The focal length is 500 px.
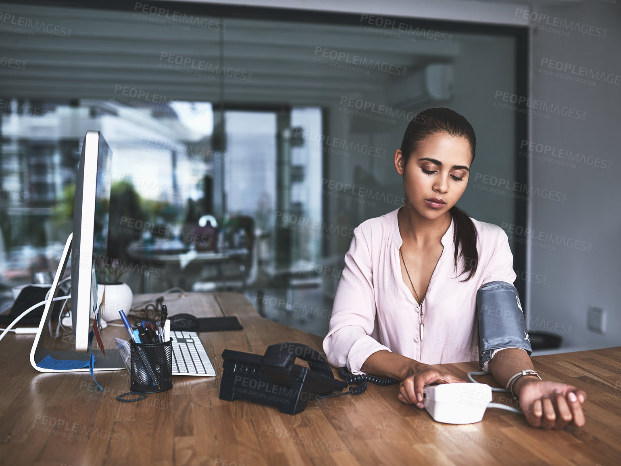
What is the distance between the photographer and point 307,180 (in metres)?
3.86

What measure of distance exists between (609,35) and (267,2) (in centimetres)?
226

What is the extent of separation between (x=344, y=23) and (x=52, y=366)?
317 cm

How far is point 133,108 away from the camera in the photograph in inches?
148

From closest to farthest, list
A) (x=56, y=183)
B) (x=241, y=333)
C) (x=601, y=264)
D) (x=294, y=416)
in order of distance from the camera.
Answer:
(x=294, y=416) < (x=241, y=333) < (x=601, y=264) < (x=56, y=183)

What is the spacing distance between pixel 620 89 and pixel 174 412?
3170 millimetres

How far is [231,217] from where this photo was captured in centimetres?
382

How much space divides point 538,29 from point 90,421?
411cm

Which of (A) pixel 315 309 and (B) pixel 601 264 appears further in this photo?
(A) pixel 315 309

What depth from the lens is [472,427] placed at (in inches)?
36.9

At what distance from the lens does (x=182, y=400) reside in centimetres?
107

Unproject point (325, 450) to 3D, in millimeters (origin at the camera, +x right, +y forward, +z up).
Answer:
(26, 853, -370)

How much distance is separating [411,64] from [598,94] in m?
1.34

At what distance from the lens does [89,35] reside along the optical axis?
11.5ft

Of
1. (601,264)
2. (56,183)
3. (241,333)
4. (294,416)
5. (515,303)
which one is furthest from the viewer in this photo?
(56,183)

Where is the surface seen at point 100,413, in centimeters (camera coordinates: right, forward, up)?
(-42, 101, -36)

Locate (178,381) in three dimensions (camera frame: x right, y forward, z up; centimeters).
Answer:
(-31, 119, -35)

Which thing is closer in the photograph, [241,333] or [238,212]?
[241,333]

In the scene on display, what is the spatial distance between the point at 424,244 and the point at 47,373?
1085 millimetres

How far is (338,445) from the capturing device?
872 millimetres

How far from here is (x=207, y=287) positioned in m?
3.86

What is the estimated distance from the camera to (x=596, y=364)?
1.29 m

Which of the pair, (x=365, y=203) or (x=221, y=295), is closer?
(x=221, y=295)
